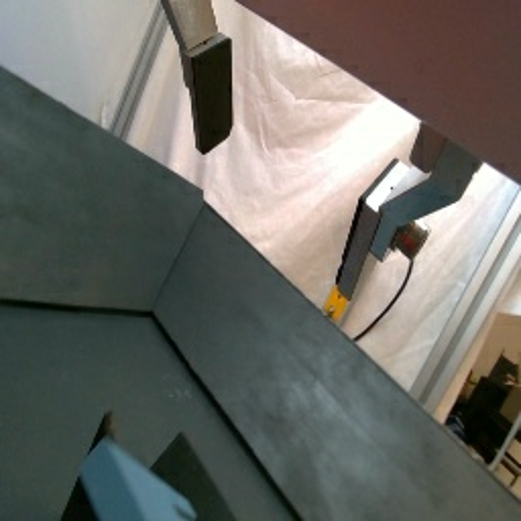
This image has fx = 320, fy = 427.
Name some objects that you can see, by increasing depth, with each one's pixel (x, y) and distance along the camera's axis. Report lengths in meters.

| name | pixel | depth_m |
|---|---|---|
| yellow plastic part | [336, 304] | 0.565 |
| white fabric curtain | [308, 139] | 0.704 |

